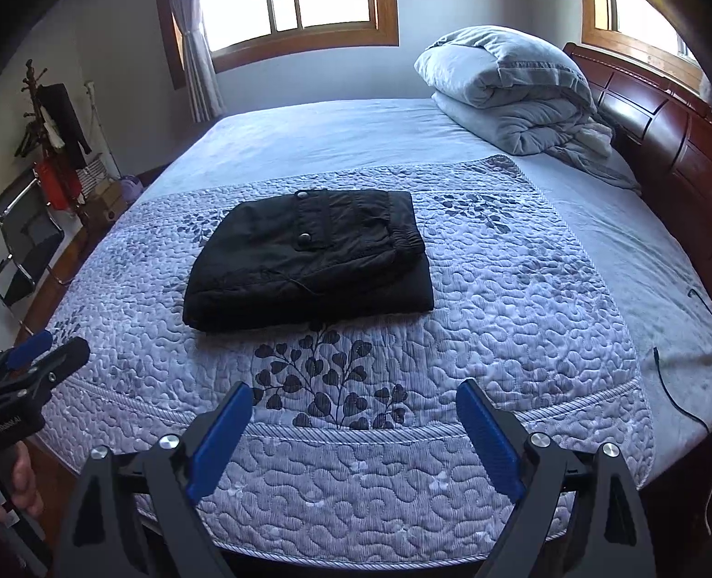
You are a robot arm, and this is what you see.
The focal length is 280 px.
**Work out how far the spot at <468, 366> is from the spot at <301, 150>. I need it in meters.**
Roughly 0.823 meters in a straight line.

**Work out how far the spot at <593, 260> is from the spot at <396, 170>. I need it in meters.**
Roughly 0.518 meters in a straight line.

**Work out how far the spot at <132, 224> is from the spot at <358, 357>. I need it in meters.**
Roughly 0.801 meters in a straight line.

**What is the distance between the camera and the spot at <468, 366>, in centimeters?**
31.1 centimeters or so.

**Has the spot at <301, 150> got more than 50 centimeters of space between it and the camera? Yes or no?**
yes

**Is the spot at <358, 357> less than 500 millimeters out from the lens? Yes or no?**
yes

